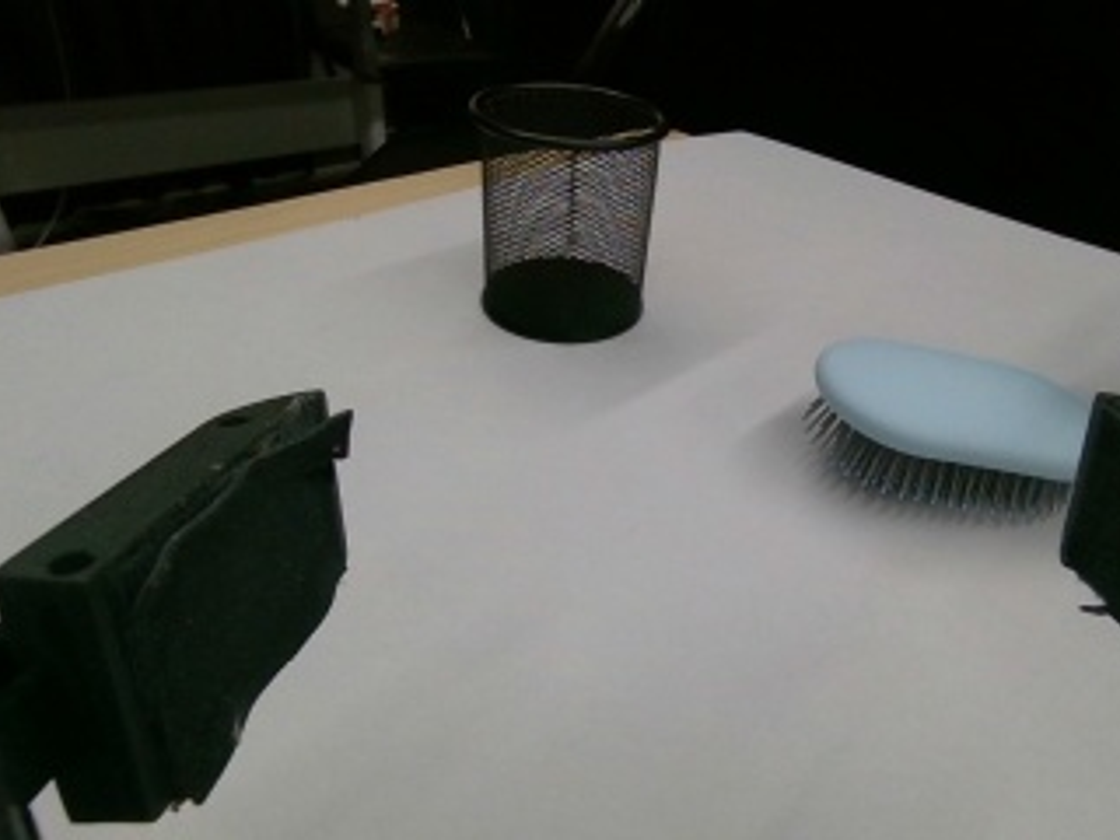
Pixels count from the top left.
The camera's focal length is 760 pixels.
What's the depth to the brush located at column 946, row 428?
about 28.5 cm
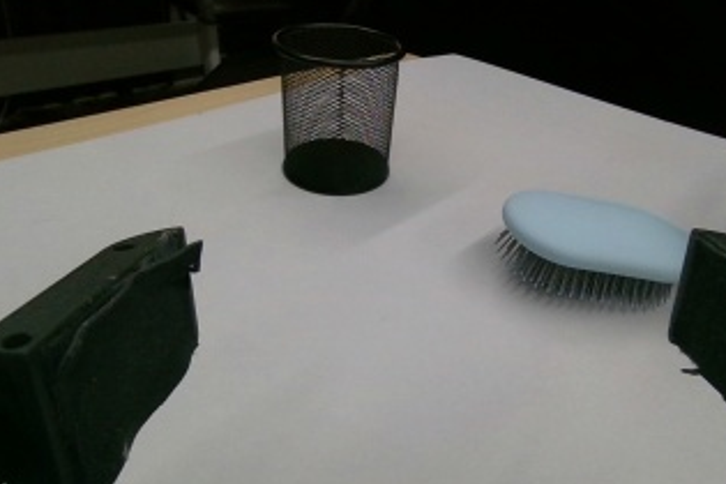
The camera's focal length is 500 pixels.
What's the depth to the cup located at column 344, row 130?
about 33.5 cm
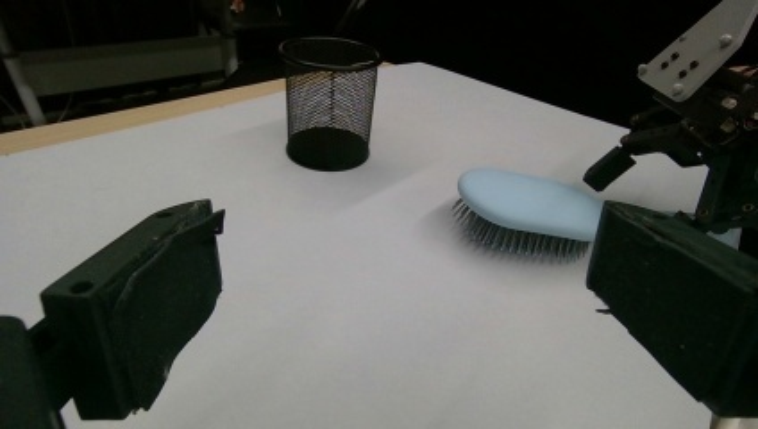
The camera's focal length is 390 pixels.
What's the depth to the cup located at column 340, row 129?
about 34.0 cm
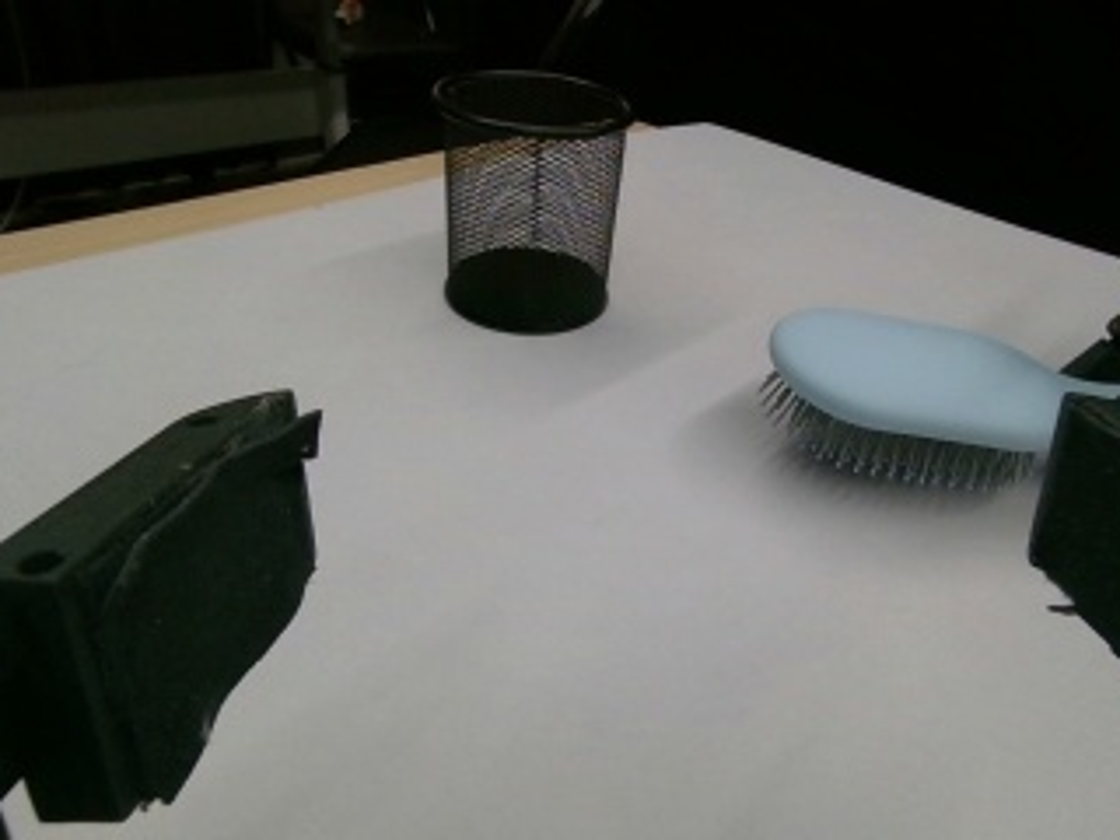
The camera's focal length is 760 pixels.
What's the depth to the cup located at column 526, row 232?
about 33.2 cm
